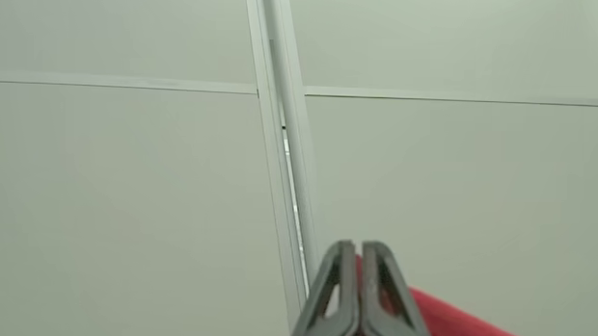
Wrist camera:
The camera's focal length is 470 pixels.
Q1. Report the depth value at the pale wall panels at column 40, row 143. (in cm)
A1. The depth is 68.3 centimetres.

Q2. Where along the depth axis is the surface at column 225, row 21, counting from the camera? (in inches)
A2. Estimated at 32.2 inches.

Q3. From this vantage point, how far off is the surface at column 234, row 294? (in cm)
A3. I'd estimate 65.0 centimetres.

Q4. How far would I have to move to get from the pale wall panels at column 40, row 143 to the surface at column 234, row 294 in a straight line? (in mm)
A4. 325 millimetres

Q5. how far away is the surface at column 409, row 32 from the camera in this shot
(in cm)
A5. Depth: 89.7 centimetres.

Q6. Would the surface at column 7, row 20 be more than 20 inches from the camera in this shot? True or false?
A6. True.

